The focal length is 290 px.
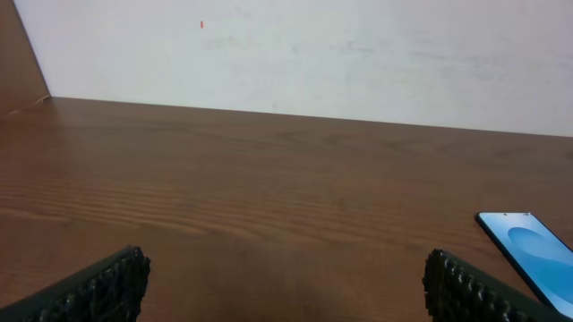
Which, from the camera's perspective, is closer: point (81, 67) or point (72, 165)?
point (72, 165)

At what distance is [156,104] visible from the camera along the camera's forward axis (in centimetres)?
61.6

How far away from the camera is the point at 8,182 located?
1.213 ft

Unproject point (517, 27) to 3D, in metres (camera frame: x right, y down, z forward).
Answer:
(0.403, -0.237, 0.509)

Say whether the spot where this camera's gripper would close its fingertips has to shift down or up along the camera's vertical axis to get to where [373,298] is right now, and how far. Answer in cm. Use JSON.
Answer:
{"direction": "down", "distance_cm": 9.2}

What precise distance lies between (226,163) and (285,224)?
0.506 feet

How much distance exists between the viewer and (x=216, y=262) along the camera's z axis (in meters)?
0.287

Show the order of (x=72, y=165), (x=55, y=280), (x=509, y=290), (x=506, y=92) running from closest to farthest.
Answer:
(x=509, y=290)
(x=55, y=280)
(x=72, y=165)
(x=506, y=92)

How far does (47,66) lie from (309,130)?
1.798ft

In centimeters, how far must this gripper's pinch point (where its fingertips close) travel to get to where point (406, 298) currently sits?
22.4

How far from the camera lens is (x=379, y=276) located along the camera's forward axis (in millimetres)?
285

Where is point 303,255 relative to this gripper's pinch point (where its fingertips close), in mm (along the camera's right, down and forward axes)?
(16, 64, 207)

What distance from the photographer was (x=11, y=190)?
14.05 inches

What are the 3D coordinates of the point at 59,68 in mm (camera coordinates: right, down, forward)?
(-469, -190, 587)

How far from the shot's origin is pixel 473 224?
359 millimetres

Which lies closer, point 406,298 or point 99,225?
point 406,298

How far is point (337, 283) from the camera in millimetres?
276

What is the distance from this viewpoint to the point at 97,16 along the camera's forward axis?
53.4 cm

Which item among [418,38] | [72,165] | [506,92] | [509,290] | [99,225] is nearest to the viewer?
[509,290]

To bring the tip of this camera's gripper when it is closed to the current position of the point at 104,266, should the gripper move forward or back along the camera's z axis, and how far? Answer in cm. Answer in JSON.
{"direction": "back", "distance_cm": 2.0}

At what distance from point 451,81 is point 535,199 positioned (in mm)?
259

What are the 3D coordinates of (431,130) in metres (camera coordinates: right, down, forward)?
(0.293, -0.064, 0.595)

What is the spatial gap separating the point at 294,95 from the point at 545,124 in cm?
52.6

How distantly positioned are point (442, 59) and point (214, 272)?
0.537 meters

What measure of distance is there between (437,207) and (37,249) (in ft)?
1.501

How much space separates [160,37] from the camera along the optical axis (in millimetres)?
547

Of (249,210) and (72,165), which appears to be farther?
(72,165)
